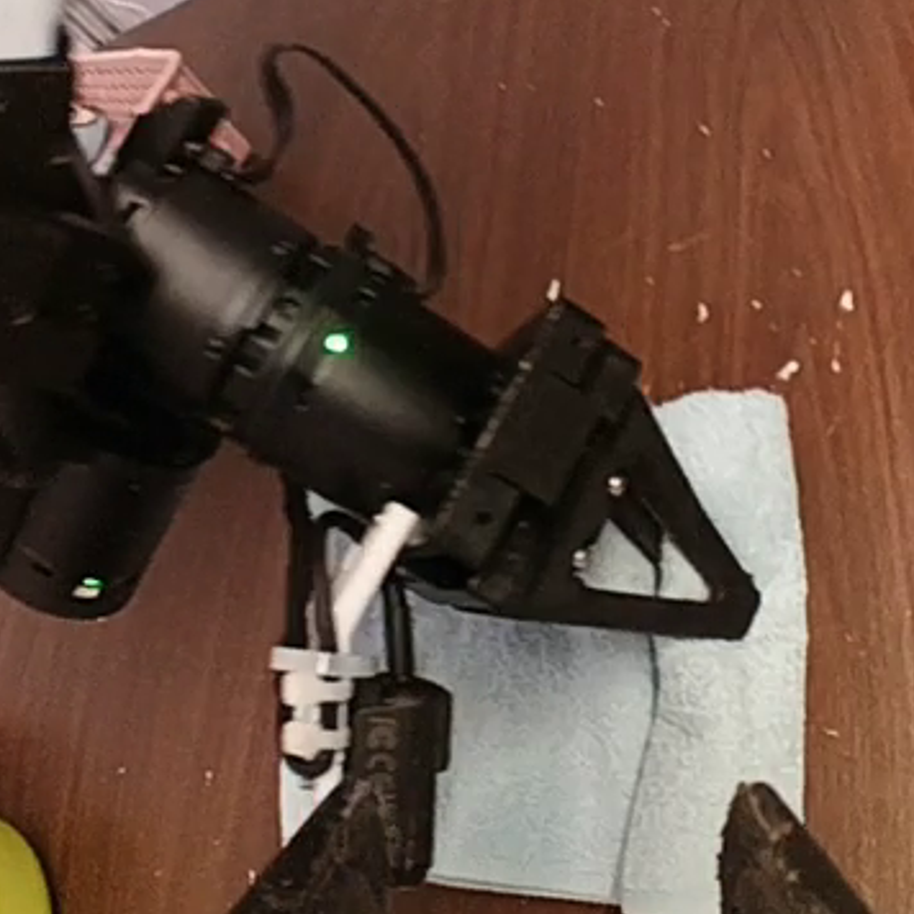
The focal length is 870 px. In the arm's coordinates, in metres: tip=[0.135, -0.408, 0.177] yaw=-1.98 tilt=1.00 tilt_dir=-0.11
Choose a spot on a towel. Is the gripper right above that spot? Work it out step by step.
Towel: at (602, 745)
Going straight down, the gripper lands at: (790, 814)
Offset right in the image: about -0.056 m
Offset up in the image: about 0.025 m
Image right, in the arm's axes = (cos(yaw), sin(yaw)) = (cos(-1.98), sin(-1.98)) = (-0.398, -0.917)
Image up, in the arm's axes = (-sin(yaw), cos(yaw)) = (0.917, -0.398)
Move = offset right * image right + offset up * image up = -0.056 * (-0.398, -0.917) + 0.025 * (0.917, -0.398) = (0.045, 0.041) m
Target = tip + move = (0.135, -0.408) + (0.045, 0.041) = (0.180, -0.367) m
Distance to move = sqrt(0.045^2 + 0.041^2) = 0.061 m
Lined up (within 0.02 m)? 0.061 >= 0.02, so no
